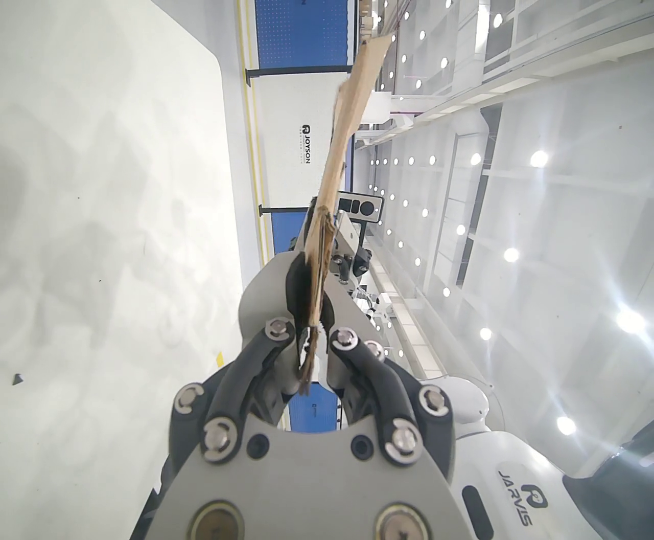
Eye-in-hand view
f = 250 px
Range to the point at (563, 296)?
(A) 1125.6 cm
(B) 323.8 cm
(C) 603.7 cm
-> B
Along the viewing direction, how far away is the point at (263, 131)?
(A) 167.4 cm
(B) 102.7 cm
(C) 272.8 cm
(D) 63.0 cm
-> C
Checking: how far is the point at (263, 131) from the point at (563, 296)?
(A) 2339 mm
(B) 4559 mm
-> B
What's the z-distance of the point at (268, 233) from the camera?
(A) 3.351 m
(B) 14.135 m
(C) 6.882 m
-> A
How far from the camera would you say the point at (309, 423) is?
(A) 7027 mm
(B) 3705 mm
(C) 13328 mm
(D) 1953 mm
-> B
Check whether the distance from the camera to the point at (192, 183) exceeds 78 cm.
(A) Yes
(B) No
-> B
